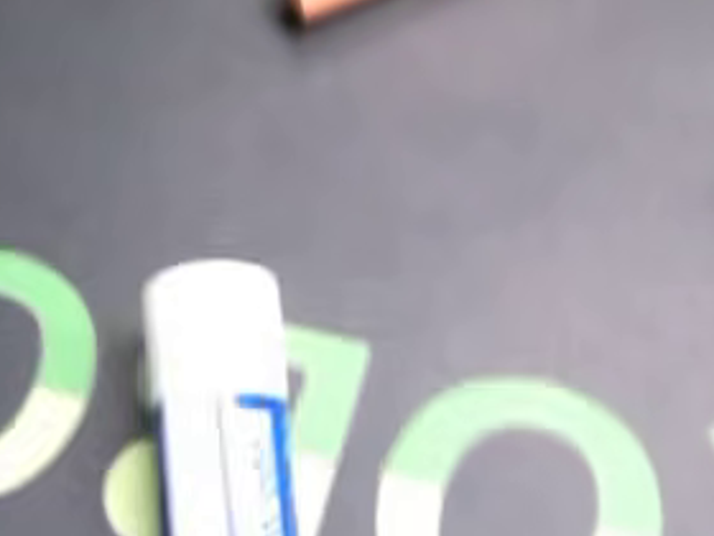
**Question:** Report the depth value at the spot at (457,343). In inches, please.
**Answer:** About 5.2 in

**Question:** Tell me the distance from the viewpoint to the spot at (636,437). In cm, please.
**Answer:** About 12.4 cm

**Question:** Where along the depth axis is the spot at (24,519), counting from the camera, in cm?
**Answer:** About 12.3 cm

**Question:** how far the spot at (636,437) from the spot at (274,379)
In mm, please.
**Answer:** About 52 mm

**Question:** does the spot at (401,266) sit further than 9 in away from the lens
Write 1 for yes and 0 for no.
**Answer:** 0

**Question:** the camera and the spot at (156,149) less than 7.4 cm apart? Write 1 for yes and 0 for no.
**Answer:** 0

